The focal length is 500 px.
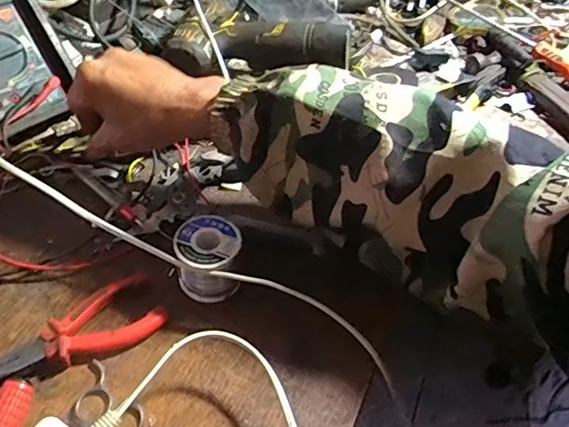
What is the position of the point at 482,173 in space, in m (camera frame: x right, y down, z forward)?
(0.130, -0.026, 0.330)

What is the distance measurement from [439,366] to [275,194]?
954 millimetres

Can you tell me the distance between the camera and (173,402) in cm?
35.5

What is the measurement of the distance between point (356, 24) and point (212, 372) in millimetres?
483

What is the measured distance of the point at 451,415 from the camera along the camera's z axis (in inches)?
46.35

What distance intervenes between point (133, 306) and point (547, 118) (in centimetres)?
47.2

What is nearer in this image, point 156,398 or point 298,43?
point 156,398

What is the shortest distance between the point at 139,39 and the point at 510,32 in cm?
46.2

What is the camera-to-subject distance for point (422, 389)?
1201 millimetres

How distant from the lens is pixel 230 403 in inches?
14.10

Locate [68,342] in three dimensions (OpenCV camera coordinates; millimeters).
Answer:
(-156, 93, 362)

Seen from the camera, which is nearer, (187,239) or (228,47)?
(187,239)

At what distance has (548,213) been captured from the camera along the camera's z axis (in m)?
0.292

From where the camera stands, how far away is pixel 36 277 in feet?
1.363

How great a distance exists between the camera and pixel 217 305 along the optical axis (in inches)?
16.15

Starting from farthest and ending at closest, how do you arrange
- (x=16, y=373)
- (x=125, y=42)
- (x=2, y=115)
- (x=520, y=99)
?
(x=125, y=42), (x=520, y=99), (x=2, y=115), (x=16, y=373)

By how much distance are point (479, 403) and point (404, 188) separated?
3.296ft

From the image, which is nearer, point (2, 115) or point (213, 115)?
point (213, 115)

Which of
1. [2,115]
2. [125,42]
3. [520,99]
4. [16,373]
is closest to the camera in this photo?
[16,373]

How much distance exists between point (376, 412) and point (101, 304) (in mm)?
985

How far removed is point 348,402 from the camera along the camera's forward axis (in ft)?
1.201

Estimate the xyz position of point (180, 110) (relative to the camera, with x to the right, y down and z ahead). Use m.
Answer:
(-0.079, -0.079, 0.382)

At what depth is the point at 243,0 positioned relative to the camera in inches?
25.25
